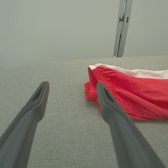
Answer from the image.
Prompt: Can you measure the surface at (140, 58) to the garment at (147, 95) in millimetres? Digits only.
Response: 325

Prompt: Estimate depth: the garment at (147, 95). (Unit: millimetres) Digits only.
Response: 254

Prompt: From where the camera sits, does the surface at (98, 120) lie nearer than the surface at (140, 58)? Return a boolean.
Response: true

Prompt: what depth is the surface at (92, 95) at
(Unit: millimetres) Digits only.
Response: 260

